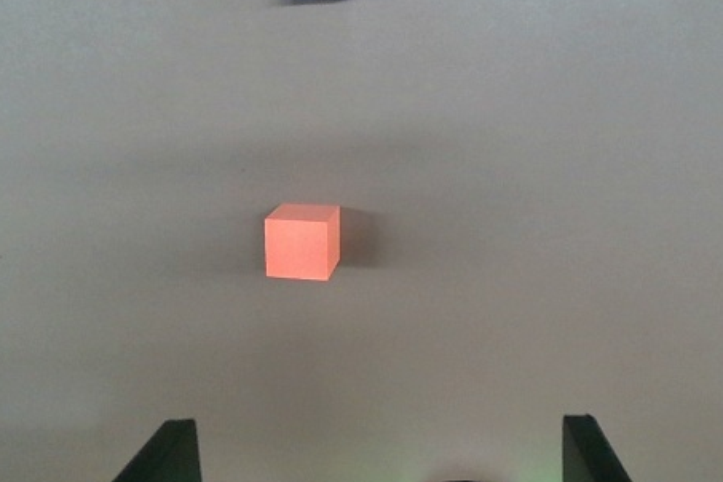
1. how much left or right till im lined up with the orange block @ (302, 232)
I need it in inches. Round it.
Left by 4 in.
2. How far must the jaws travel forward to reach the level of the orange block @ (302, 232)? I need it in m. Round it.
0.44 m.
